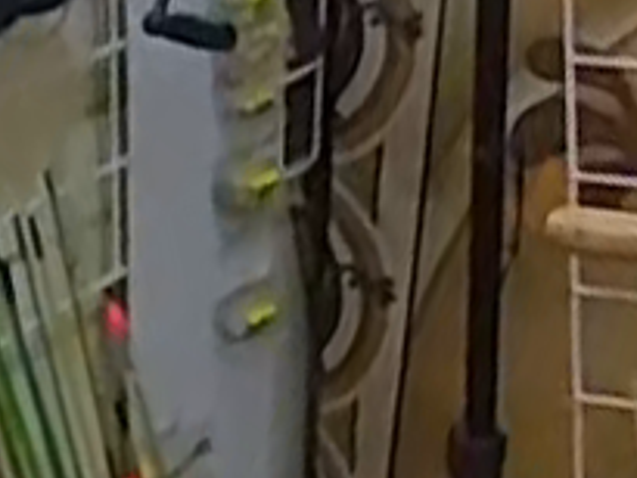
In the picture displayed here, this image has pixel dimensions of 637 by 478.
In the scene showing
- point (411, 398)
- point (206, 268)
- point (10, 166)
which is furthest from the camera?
point (411, 398)

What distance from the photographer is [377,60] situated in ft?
3.503

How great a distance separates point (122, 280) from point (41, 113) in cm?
11.9

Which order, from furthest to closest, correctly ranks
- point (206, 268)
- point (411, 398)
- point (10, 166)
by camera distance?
point (411, 398) → point (206, 268) → point (10, 166)

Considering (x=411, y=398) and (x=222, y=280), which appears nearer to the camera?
(x=222, y=280)

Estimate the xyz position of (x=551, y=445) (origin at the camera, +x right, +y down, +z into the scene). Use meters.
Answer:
(0.129, 0.115, 1.032)

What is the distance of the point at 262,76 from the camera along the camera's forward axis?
958 millimetres

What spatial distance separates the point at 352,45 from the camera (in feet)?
3.509

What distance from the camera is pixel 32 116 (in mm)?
841

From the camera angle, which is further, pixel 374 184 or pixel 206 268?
pixel 374 184

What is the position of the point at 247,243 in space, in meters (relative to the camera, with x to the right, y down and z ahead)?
(-0.036, 0.002, 0.961)

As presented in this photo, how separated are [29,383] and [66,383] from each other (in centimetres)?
2.7

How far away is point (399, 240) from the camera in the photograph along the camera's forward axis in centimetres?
109.4

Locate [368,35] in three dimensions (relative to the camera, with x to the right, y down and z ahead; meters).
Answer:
(0.028, -0.116, 1.064)

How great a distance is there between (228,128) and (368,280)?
0.540 ft

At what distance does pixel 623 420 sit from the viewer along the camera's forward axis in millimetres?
984

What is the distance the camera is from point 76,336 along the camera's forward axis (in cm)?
87.5

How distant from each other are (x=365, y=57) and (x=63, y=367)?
294 mm

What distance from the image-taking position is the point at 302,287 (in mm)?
1120

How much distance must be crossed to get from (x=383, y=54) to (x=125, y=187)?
21.1cm

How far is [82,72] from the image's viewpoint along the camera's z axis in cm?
87.3

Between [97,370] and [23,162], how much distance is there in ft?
0.394

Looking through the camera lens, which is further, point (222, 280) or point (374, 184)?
point (374, 184)
